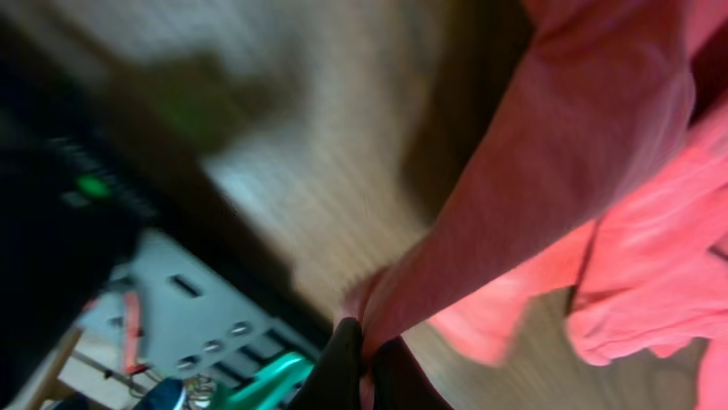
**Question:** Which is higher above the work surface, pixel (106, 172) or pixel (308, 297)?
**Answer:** pixel (106, 172)

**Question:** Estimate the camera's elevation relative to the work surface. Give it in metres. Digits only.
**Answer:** 0.159

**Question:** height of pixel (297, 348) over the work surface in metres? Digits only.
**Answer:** 0.019

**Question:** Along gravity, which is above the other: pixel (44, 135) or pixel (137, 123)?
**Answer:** pixel (44, 135)

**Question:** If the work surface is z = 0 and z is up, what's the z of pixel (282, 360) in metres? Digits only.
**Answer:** 0.021

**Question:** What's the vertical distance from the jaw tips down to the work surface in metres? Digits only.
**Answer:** 0.094

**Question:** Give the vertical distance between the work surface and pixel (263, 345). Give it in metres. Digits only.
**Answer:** 0.020

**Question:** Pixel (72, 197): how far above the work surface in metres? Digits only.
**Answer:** 0.031

